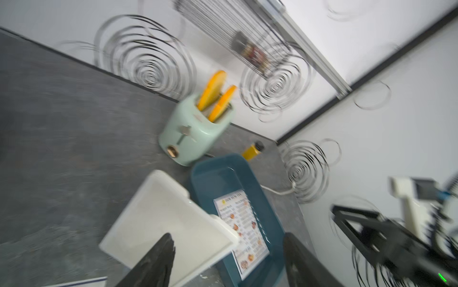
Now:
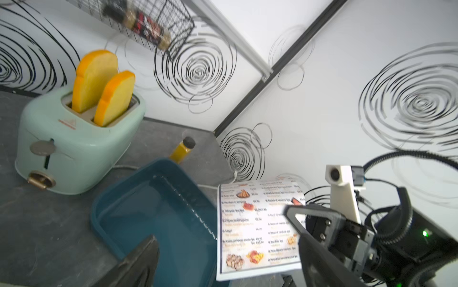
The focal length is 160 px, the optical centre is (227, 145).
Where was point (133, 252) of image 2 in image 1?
on the gripper
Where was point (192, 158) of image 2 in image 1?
[256, 161]
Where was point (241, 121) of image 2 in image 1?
[306, 134]
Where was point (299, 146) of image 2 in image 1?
[374, 170]
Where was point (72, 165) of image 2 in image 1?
[193, 145]
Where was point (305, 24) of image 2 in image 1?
[398, 42]
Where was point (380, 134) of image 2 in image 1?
out of view
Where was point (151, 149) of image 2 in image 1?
[227, 146]
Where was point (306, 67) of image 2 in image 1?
[393, 87]
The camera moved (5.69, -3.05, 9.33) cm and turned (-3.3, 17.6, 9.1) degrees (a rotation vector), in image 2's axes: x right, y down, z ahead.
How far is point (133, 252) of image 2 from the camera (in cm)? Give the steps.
In image 1: it moves with the camera, so can't triangulate
Depth ≈ 7.5 cm
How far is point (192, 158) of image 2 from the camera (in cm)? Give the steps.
In image 1: (256, 161)
Lens distortion: small
Without the rotation = (256, 161) rotated by (3.3, -17.6, -9.1) degrees = (208, 151)
Parallax in x = 208 - 192 = 16 px
Pixels from centre = 208 - 227 = -19 px
Depth = (focal length × move right - pixels from centre × move ahead) / parallax = (160 × 5.69 - (-19) × 9.33) / 16 = (910.4 - (-177.27)) / 16 = 1087.67 / 16 = 68.0 cm
